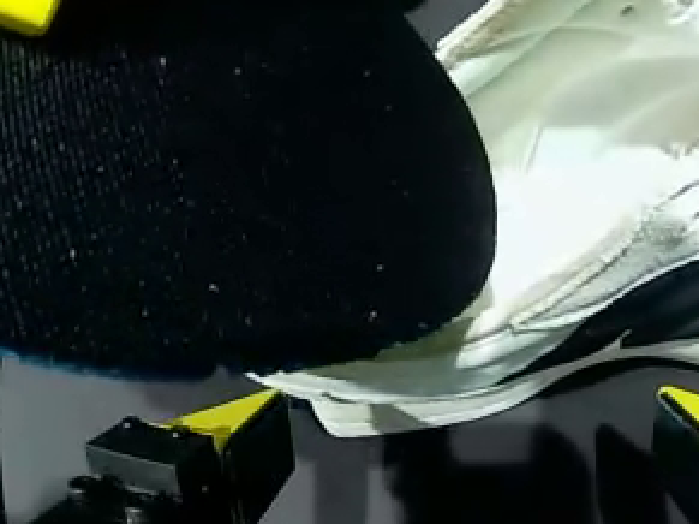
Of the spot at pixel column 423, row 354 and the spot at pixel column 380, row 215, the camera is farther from the spot at pixel column 423, row 354.
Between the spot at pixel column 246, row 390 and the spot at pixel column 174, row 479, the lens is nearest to the spot at pixel column 174, row 479.
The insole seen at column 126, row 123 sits 5.2 cm from the camera.
